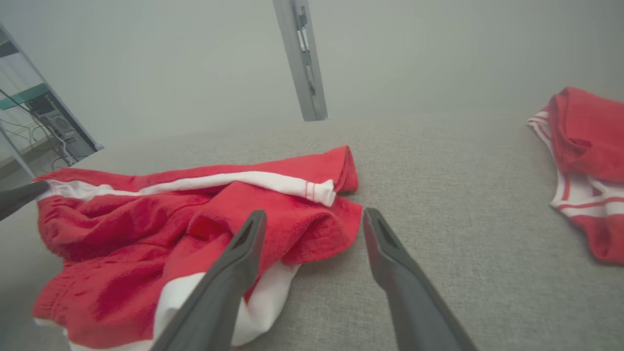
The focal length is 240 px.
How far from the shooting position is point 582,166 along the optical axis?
0.161 meters

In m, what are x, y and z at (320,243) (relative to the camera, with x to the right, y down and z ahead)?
(0.005, 0.028, 0.143)

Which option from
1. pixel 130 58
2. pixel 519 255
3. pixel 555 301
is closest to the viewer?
pixel 555 301

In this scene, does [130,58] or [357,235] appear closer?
[357,235]

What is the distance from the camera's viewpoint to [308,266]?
0.555 feet

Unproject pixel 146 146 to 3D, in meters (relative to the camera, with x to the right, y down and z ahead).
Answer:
(-0.328, -0.097, 0.471)

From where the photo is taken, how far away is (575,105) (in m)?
0.197

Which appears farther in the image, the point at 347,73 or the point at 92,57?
the point at 92,57

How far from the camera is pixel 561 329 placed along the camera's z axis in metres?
0.112

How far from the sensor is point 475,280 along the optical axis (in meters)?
0.139

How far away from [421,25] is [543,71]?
0.263 metres

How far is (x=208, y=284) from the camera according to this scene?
0.069 meters

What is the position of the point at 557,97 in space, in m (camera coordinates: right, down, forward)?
(0.234, -0.093, 0.218)

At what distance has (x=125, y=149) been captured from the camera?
0.487 meters

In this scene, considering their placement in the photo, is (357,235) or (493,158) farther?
(493,158)

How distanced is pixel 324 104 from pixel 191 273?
2.006ft

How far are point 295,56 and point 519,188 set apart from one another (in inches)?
22.24

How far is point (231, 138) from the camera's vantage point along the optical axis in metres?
0.404

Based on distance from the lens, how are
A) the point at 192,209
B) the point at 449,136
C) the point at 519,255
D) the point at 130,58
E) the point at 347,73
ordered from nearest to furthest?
1. the point at 519,255
2. the point at 192,209
3. the point at 449,136
4. the point at 347,73
5. the point at 130,58

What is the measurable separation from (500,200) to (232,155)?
30.9 centimetres

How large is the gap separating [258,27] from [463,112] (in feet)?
1.645

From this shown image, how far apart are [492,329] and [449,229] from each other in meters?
0.067

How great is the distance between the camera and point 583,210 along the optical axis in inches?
5.90
